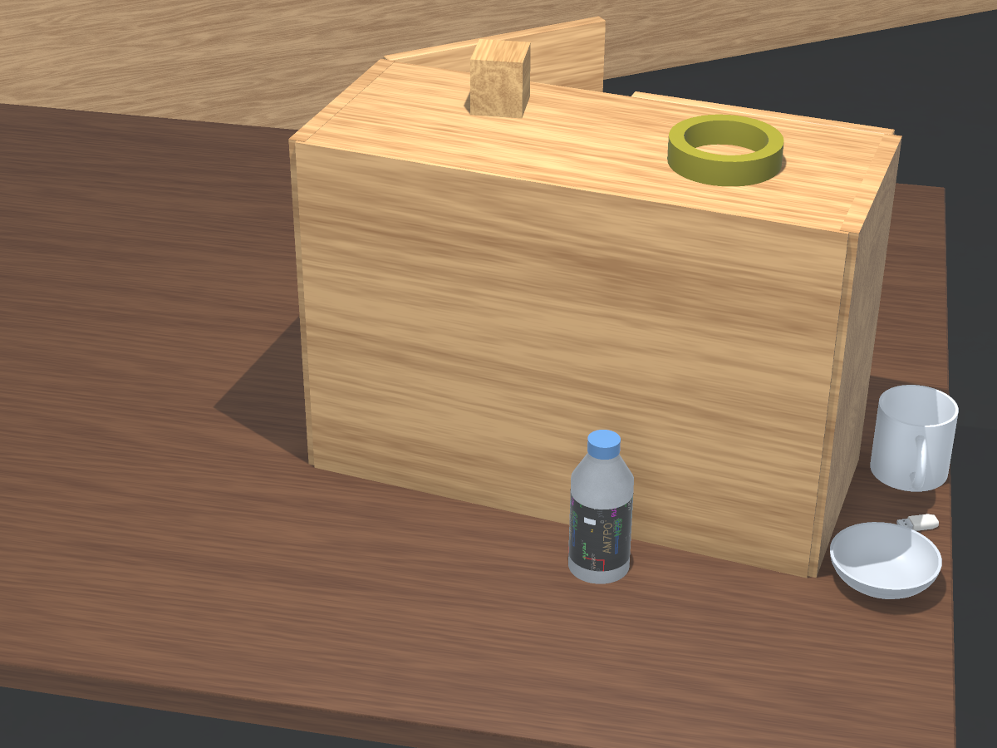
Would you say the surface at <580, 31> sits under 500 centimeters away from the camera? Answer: yep
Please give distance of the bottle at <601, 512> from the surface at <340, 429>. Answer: 31 centimeters
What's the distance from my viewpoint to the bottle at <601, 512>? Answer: 165 centimeters
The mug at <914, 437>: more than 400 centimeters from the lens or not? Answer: nope
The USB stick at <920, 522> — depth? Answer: 176 centimeters
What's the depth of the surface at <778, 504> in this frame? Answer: 167 centimeters
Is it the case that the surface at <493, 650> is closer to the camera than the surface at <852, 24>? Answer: yep
